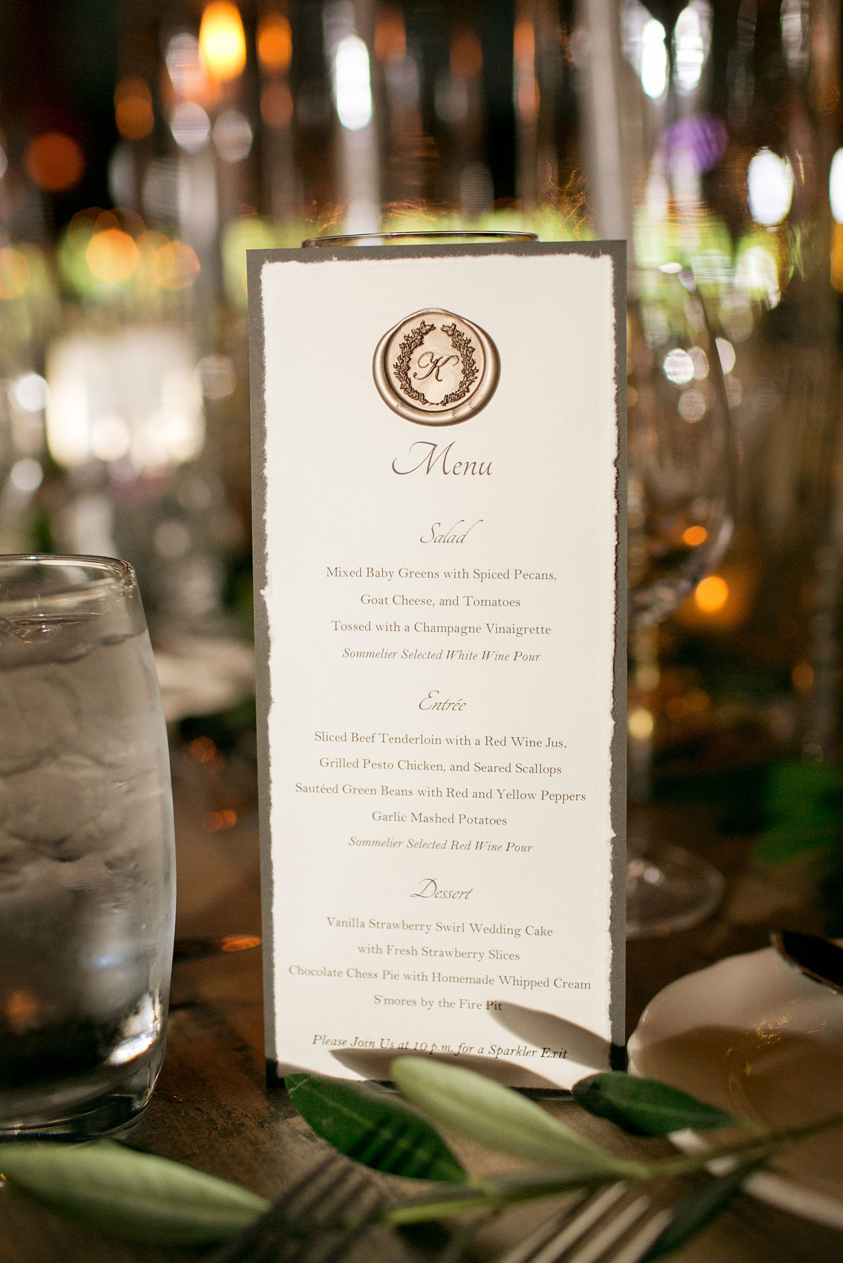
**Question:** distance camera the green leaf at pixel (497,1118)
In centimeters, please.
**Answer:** 34.4

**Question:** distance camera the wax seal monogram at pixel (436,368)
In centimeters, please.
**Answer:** 38.3

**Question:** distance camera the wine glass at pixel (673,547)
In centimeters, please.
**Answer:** 56.1

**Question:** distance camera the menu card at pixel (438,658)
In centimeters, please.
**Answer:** 39.2

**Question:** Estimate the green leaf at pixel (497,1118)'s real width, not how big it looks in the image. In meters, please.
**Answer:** 0.014

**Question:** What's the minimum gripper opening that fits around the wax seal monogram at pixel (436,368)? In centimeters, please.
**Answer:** 3.1

